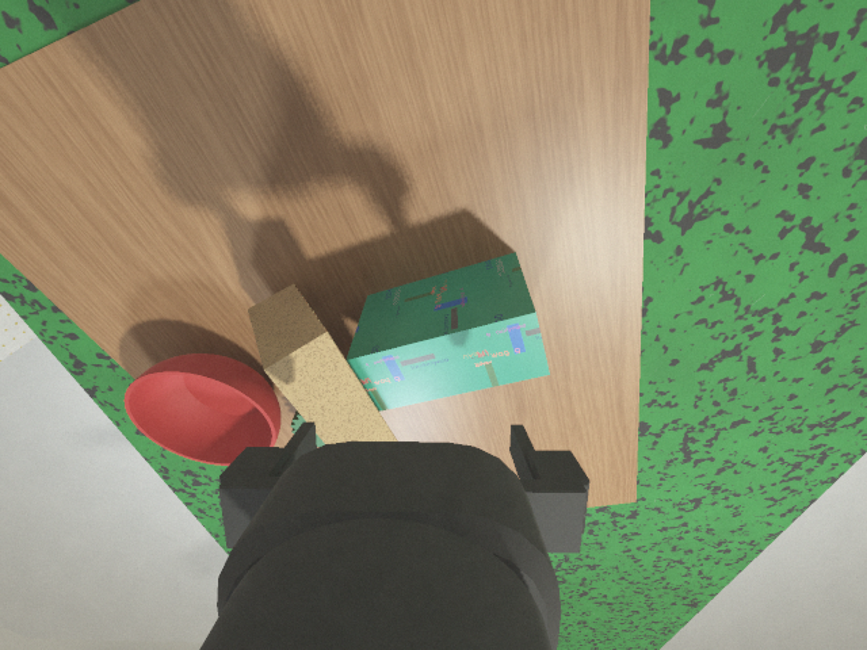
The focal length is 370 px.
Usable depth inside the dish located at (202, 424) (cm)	3.6
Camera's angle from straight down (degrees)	36
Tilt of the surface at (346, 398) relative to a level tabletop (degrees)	33
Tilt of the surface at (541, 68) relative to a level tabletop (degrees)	0
